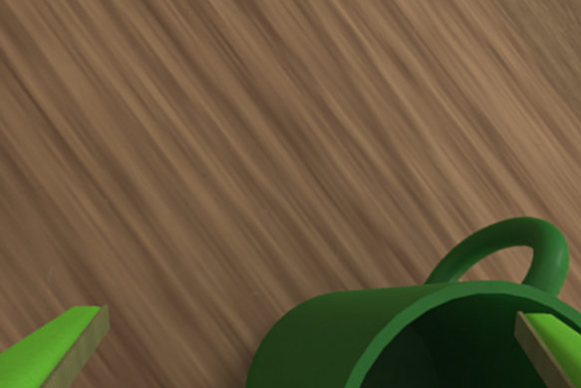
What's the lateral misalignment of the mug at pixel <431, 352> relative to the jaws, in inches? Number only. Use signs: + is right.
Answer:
2
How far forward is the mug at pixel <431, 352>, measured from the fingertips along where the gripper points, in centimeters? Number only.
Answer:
9
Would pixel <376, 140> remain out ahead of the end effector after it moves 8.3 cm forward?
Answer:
yes
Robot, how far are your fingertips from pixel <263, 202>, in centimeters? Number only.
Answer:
11
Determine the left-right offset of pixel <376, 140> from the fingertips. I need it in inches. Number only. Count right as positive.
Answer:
1
